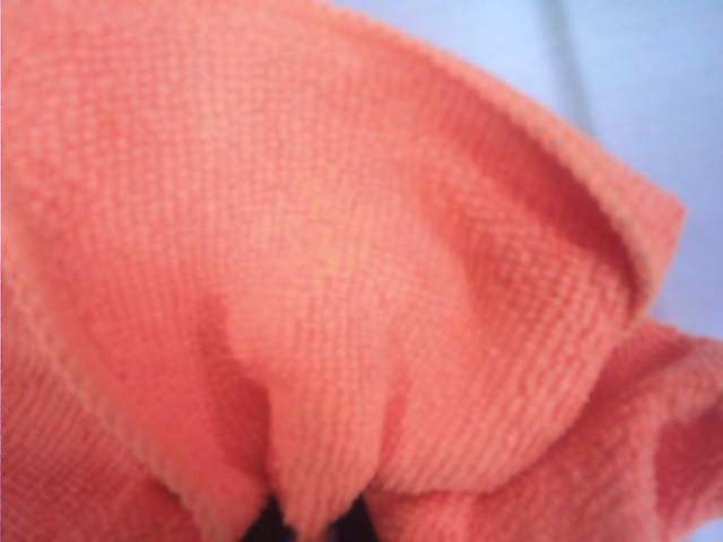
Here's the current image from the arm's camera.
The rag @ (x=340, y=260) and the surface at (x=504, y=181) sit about three centimetres from each other.
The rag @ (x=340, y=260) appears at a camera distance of nine centimetres.
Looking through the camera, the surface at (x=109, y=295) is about eight centimetres away.
